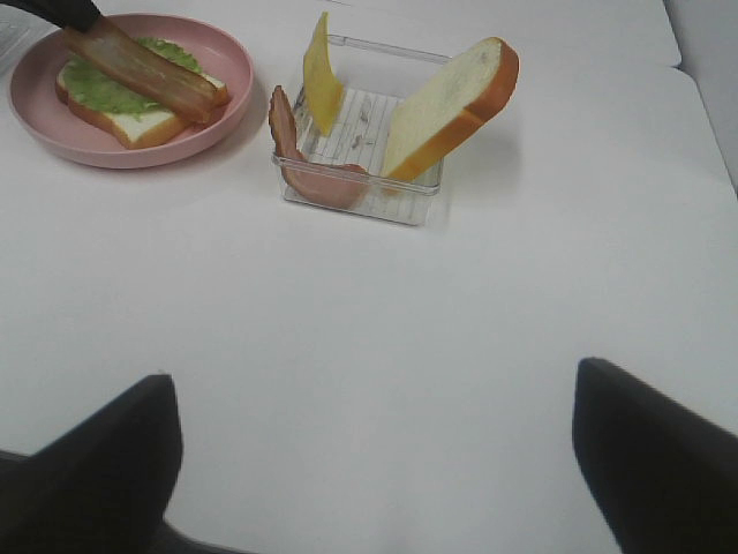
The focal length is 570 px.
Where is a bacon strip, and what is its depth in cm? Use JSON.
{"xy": [106, 46], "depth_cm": 47.8}
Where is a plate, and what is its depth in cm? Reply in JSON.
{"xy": [62, 133], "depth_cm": 49.3}
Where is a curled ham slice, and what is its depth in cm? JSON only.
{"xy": [339, 193], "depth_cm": 46.2}
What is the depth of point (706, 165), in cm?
55.9
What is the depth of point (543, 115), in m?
0.585
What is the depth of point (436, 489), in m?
0.340
